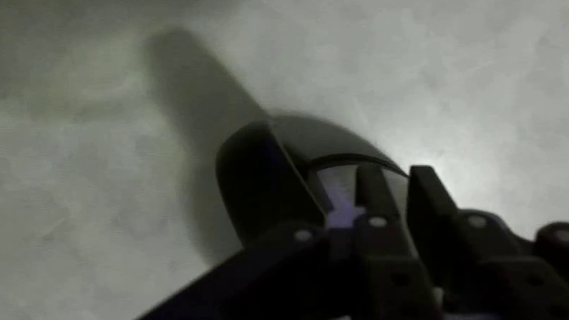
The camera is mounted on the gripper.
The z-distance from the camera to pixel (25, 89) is 430 mm.
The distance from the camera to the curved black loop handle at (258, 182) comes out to 229 mm.
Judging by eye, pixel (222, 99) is 430 mm from the camera.
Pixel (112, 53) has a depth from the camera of 424 mm.
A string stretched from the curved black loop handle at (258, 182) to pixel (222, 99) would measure 213 mm.
